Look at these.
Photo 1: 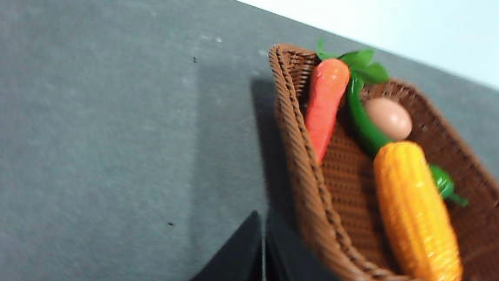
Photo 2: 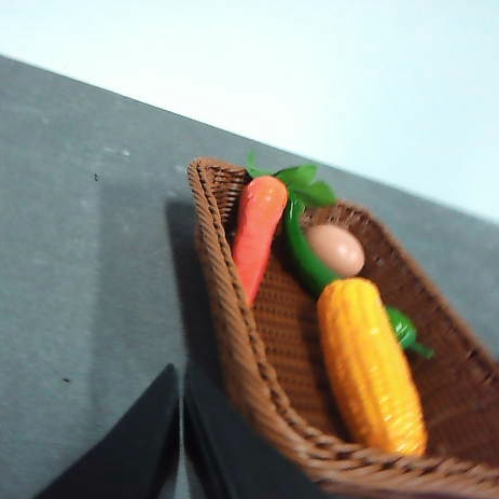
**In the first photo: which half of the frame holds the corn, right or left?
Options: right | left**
right

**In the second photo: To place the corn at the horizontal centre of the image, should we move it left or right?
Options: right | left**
left

